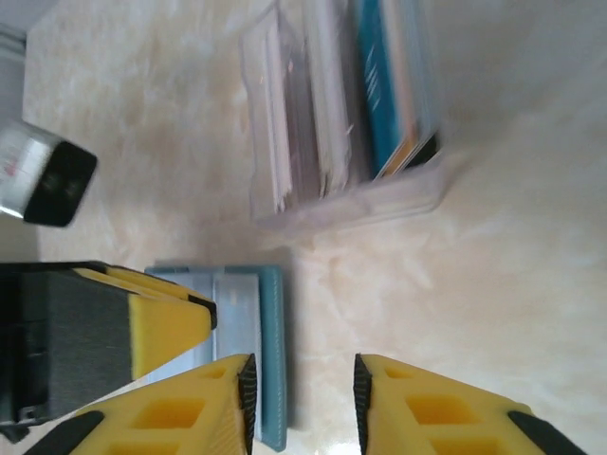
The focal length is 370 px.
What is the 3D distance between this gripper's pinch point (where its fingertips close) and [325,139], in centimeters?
8.2

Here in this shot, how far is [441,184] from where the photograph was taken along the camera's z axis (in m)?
0.174

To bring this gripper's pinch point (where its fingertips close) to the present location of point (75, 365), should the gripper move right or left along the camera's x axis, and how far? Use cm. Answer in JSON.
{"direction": "left", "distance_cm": 9.3}

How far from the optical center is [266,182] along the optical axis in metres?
0.178

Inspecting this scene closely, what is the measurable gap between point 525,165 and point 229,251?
18.5 cm

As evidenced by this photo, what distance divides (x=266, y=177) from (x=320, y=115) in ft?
0.159

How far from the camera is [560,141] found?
0.480ft

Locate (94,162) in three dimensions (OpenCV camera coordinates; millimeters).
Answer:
(-112, -37, 199)

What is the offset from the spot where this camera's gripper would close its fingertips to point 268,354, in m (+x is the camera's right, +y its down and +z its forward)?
(-0.021, 0.035, 0.120)

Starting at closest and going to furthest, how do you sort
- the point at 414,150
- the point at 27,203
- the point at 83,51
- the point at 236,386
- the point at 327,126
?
the point at 236,386, the point at 414,150, the point at 327,126, the point at 27,203, the point at 83,51

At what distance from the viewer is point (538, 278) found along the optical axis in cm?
14.8

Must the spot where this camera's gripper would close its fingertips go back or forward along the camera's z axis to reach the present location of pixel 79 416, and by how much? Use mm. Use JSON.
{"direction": "back", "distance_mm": 31}

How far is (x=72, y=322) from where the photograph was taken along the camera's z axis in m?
0.150

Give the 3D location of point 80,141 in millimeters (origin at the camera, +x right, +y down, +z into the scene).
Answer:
(-262, -105, 433)

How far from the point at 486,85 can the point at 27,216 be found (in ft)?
0.700

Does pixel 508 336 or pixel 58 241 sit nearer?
pixel 508 336

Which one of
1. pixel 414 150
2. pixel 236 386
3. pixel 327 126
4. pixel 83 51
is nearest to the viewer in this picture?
pixel 236 386

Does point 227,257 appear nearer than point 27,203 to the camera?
No

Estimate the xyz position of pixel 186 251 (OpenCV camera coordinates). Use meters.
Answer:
(-0.092, 0.016, 0.293)

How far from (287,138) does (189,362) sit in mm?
186

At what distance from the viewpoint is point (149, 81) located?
34.3cm

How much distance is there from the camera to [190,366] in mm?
268

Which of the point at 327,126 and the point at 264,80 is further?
the point at 264,80

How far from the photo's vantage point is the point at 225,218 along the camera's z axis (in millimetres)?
266

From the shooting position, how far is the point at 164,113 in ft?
1.062

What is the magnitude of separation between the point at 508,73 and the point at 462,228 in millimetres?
70

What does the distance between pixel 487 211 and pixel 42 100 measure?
1.983 ft
